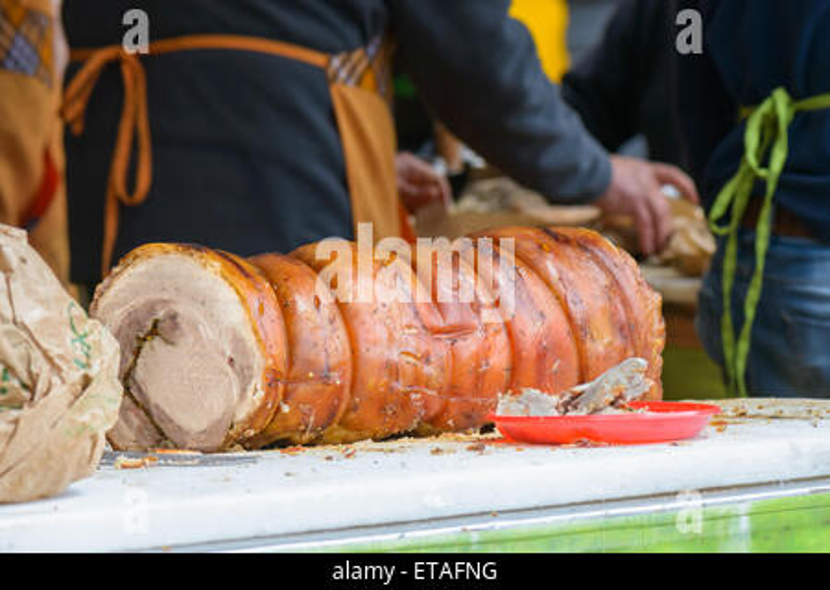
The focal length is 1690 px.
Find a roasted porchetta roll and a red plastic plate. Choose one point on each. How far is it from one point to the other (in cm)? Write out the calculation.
Roasted porchetta roll: pixel (367, 338), depth ≈ 170.6 cm
Red plastic plate: pixel (611, 424), depth ≈ 160.2 cm
Difference in the image plane ≈ 24.6 cm
Depth difference = 170.6 - 160.2 = 10.4 cm
Total distance = √(difference in the image plane² + depth difference²) = √(24.6² + 10.4²) = 26.7 cm
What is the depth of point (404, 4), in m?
2.273
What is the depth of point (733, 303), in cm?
234.4
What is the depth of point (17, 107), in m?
2.524
